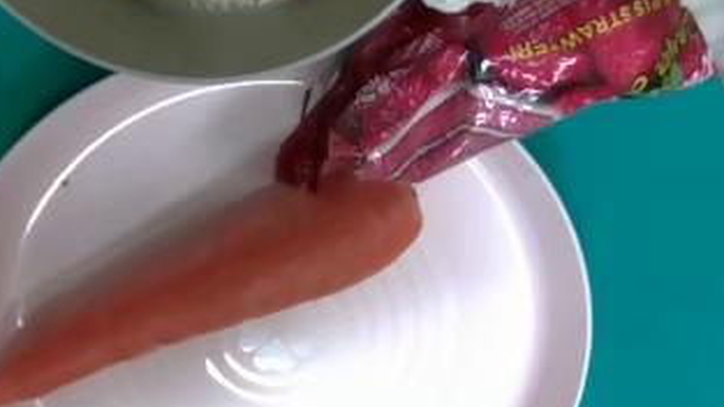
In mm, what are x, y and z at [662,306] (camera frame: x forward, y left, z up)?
(251, -100, -34)

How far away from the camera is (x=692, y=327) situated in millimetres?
255

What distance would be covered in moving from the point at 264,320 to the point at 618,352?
4.69 inches

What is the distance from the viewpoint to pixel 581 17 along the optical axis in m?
0.162

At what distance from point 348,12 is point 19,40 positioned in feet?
0.308

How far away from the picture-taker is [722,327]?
256 millimetres

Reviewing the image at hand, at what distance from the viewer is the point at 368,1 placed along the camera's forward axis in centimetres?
16.8

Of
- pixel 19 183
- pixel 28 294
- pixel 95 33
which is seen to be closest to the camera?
pixel 95 33

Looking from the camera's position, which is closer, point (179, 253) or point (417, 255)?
point (179, 253)

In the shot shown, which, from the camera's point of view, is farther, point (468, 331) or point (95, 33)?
point (468, 331)

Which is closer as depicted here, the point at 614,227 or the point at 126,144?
the point at 126,144

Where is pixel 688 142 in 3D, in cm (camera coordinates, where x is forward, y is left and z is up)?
(23.3, -10.1, 1.9)

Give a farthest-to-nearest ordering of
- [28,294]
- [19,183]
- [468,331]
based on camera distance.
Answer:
[468,331]
[28,294]
[19,183]

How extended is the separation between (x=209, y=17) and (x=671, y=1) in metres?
0.112

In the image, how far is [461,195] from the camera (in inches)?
8.75

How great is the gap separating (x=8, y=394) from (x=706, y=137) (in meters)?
0.221

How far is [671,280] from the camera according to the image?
248 millimetres

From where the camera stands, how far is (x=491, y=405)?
24.7 cm

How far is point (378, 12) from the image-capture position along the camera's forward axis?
0.160 m

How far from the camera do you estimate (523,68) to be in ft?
0.526

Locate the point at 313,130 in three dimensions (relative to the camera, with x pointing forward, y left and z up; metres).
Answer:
(0.157, 0.010, 0.015)
